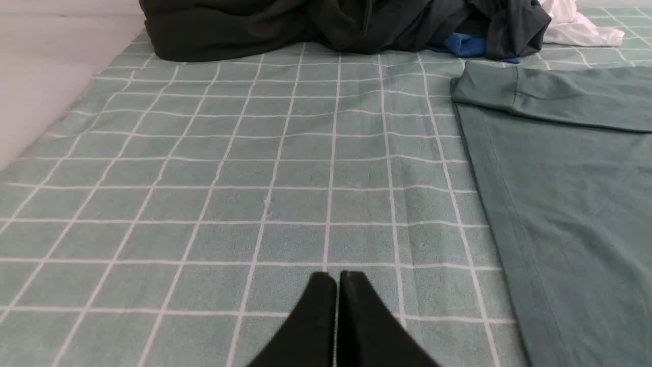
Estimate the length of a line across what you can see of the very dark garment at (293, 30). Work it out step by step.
Actual size ≈ 47.1 cm
Edge pixels: (147, 30), (544, 30)
Apparent size = 544 - 147 = 397 px
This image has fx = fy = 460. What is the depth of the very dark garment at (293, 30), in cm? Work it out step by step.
Distance = focal length · actual size / apparent size = 460 · 47.1 / 397 = 54.6 cm
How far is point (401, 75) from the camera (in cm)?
50.6
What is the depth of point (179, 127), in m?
0.443
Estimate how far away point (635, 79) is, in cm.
48.5
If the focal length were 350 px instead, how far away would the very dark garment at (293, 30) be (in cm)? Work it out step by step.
Distance = focal length · actual size / apparent size = 350 · 47.1 / 397 = 41.5 cm
